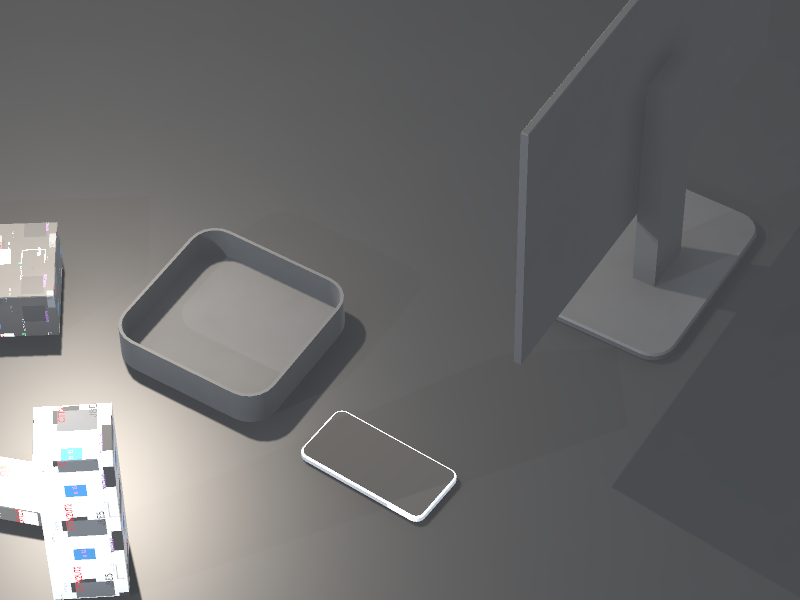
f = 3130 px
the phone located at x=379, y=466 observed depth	9.9 feet
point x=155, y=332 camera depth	10.3 feet
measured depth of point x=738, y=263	10.4 feet
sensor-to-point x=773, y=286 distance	10.4 feet
